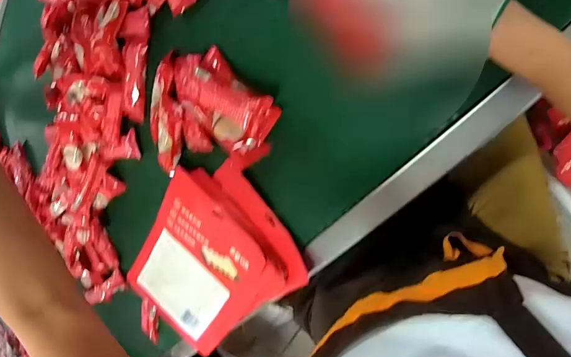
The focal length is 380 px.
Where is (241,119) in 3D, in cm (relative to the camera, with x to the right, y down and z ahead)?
(-5.3, -7.0, 45.0)

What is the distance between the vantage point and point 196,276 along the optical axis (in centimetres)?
63.0

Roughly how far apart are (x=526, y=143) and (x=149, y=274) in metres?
0.685

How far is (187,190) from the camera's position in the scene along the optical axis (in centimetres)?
57.9

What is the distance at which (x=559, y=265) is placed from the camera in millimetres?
445

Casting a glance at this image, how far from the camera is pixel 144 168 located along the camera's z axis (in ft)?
2.054

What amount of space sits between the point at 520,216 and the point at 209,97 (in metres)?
0.456

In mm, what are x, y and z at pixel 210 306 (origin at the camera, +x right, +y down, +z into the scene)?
(-136, 220, 631)

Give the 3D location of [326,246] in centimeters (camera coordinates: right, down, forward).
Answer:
(5.4, 9.2, 50.5)

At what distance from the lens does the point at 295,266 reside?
51.7 cm

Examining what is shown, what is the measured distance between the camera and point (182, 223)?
1.982 feet

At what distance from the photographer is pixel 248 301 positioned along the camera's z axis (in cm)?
58.9

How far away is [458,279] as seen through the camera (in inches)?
10.73

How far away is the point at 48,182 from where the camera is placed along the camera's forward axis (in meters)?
0.766
